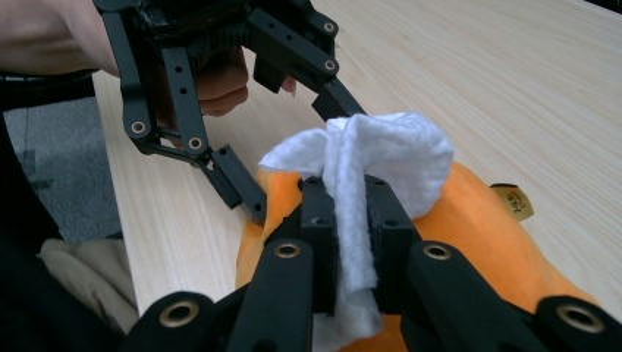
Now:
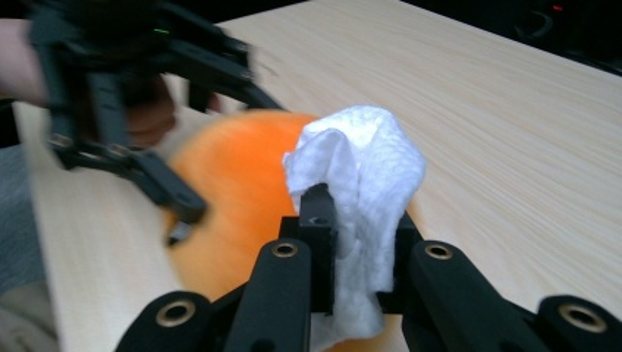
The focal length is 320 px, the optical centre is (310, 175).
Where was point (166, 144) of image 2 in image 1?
[227, 117]
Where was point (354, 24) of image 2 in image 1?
out of view
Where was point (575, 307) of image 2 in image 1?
on the gripper
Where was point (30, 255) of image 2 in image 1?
[97, 200]
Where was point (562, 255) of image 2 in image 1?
out of view
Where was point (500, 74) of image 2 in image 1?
[597, 54]
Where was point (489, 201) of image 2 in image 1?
[566, 207]
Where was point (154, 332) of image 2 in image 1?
on the gripper
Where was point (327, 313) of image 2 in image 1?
on the gripper
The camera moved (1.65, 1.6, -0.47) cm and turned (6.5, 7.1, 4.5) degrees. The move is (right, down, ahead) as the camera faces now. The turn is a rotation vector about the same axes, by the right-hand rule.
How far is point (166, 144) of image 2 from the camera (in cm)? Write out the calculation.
In image 1: (227, 117)
Lens distortion: small
Without the rotation = (227, 117) rotated by (-6.5, -7.1, -4.5) degrees = (181, 161)
Shift in y = 161 - 144 = 17 px
Pixels from centre = 161 - 175 = -14 px
Depth = (focal length * move down - pixels from centre * move ahead) / shift = (320 * 1.6 - (-14) * (-0.47)) / 17 = (512 - 6.58) / 17 = 505.42 / 17 = 29.7 cm
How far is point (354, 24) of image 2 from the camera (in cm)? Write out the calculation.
In image 1: out of view, so can't triangulate
Depth: about 49.9 cm
